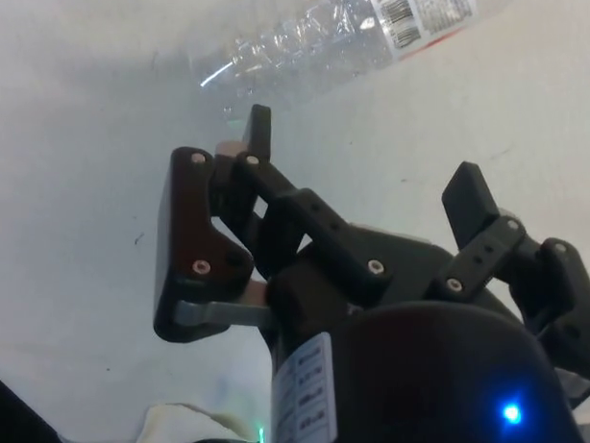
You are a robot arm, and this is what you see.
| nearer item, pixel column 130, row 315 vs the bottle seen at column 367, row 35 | the bottle seen at column 367, row 35 |
